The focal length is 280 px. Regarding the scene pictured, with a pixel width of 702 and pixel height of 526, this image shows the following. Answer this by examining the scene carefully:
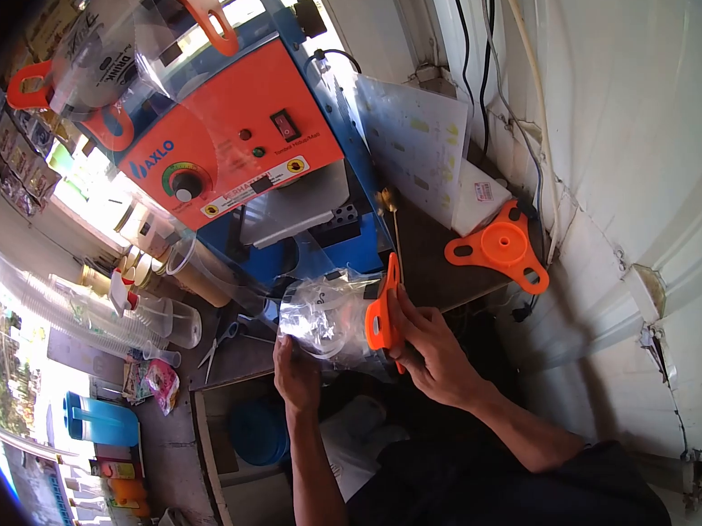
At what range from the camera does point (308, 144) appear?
225 mm

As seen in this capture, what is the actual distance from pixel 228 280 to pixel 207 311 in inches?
4.36

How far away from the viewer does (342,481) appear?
1.417ft

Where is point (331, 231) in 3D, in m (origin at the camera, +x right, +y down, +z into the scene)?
(-0.035, -0.056, 0.497)

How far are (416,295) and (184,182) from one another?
34.2 centimetres

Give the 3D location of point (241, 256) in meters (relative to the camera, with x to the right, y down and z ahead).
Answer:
(-0.144, -0.009, 0.345)

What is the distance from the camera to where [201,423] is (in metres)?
0.46

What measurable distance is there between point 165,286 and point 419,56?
0.77 meters

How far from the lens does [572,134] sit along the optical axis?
19.9cm

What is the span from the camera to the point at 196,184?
0.756ft

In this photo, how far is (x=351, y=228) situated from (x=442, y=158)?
201mm

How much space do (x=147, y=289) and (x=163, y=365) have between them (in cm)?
17.8

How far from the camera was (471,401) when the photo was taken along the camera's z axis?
10.66 inches

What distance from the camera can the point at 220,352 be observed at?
1.560ft

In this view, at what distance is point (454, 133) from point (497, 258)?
0.19m

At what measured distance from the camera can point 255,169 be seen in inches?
9.37

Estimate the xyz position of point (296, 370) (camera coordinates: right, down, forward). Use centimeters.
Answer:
(-7.3, 13.7, 33.6)

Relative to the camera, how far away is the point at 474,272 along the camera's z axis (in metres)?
0.37
